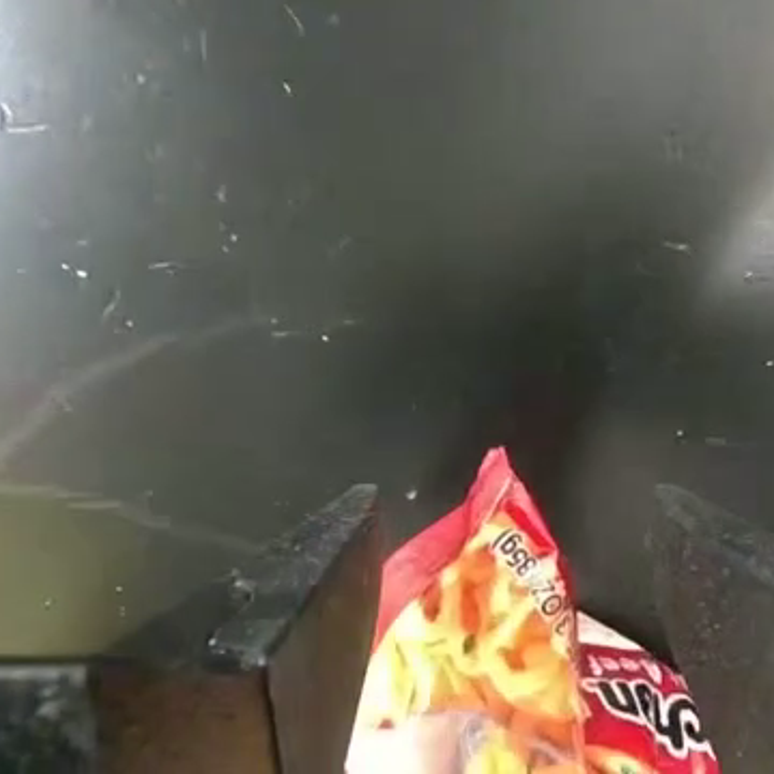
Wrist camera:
From fingertips to the orange-red packet at (499, 643), what's the distance? Report lengths in centimeters.
=> 1.9
